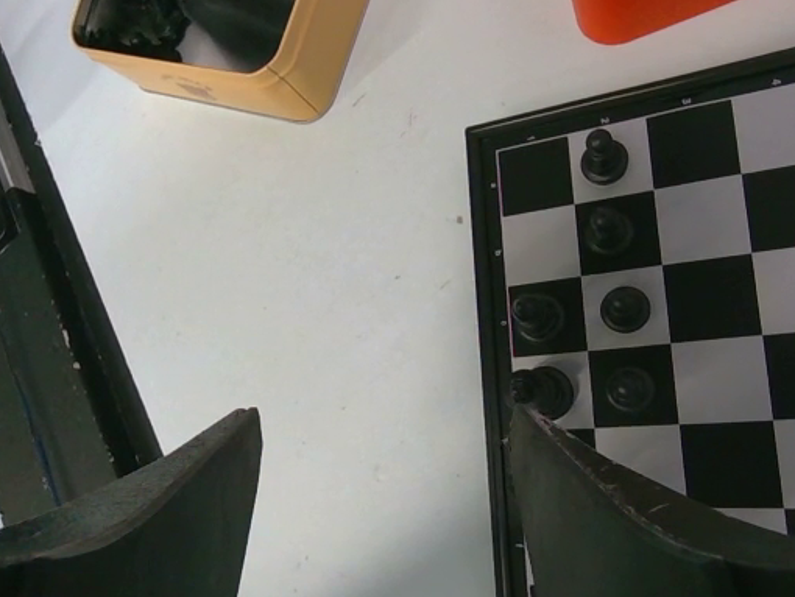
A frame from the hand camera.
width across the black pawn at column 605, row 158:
0.020 m
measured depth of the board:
0.260 m
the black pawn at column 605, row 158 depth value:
0.270 m
